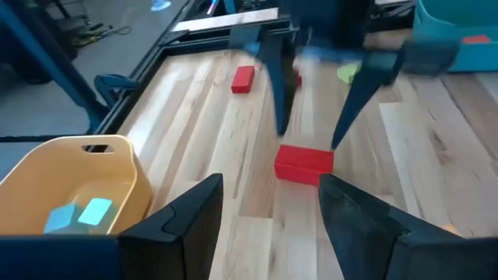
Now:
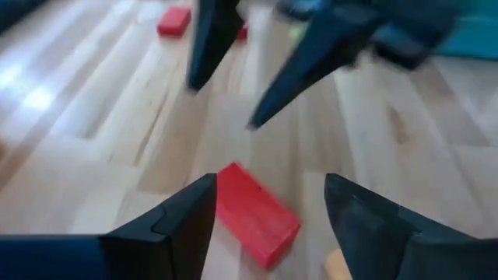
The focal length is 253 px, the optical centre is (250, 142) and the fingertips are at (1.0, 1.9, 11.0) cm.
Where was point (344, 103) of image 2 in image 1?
[387, 127]
